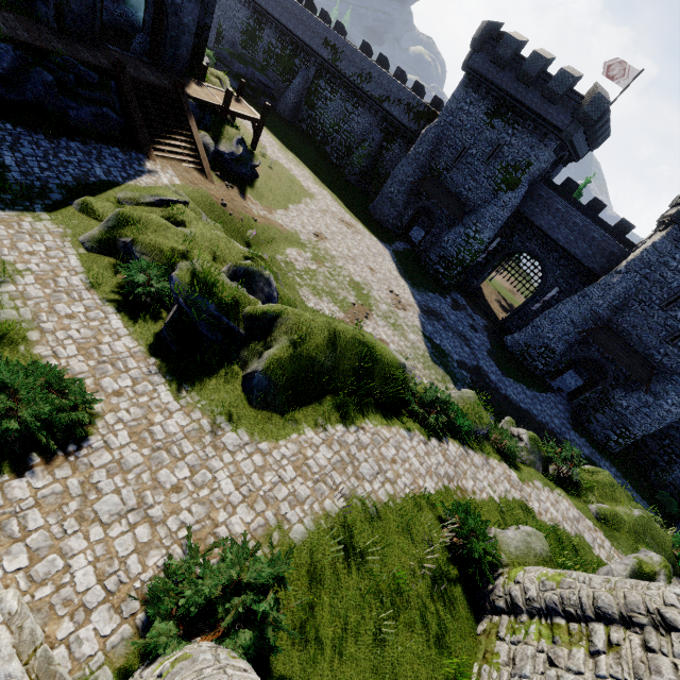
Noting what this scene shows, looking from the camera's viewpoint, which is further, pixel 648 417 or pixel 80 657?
pixel 648 417

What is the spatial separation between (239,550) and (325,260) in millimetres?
19469

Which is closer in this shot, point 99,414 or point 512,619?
point 99,414

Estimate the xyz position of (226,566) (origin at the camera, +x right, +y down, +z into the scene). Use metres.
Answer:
(-1.99, 4.00, 5.99)

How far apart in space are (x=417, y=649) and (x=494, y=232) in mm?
30959

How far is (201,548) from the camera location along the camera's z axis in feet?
22.1

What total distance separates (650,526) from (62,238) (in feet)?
92.7

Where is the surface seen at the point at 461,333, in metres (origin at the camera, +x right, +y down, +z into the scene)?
(9.92, -0.56, 27.72)

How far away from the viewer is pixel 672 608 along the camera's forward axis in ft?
21.0

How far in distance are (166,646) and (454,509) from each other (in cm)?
784

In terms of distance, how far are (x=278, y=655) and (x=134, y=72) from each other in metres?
24.5

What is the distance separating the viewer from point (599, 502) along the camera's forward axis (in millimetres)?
17281

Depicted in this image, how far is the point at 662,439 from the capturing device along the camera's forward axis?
91.6 ft

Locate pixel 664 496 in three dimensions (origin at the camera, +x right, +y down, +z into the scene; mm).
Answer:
(24762, 11956, 25938)

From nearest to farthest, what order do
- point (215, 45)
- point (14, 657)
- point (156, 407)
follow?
point (14, 657) → point (156, 407) → point (215, 45)

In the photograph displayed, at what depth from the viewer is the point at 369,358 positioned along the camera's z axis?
1262 cm

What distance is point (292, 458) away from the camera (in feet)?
29.7

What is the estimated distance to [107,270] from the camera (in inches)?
424

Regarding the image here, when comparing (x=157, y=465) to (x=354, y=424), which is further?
(x=354, y=424)

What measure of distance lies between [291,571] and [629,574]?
8.98 metres

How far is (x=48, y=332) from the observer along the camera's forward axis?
8461 millimetres

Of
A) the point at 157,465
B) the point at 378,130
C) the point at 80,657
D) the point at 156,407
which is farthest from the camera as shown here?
the point at 378,130

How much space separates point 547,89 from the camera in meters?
24.9
